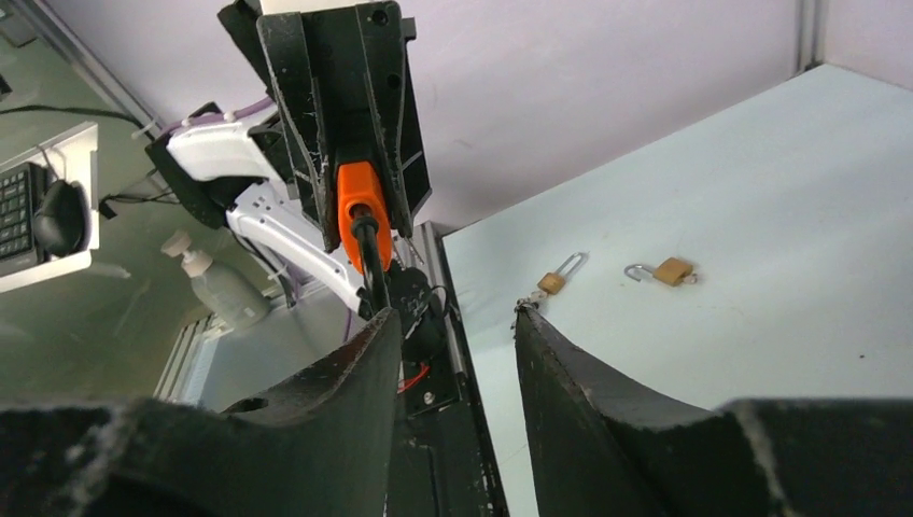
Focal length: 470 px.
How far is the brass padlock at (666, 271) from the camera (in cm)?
56.7
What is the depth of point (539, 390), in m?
0.10
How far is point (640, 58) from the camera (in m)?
0.77
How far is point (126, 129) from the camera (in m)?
0.69
